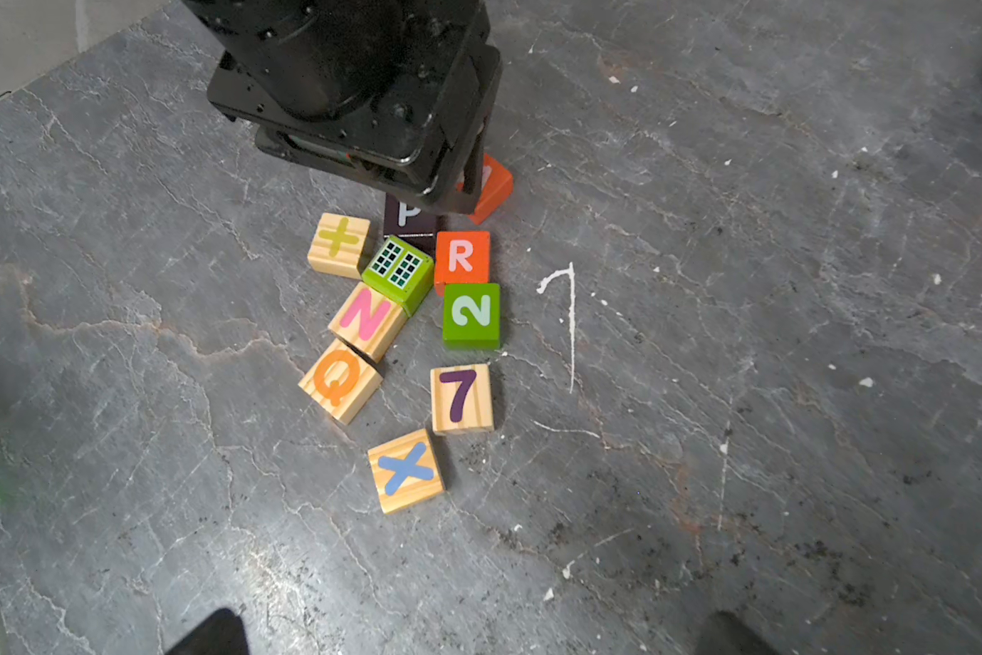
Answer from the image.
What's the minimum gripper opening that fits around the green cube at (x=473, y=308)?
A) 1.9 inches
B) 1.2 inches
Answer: B
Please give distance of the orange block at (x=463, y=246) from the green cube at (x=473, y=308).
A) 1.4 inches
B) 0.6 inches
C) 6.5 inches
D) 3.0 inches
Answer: A
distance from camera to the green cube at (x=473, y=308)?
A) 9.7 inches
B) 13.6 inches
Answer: A
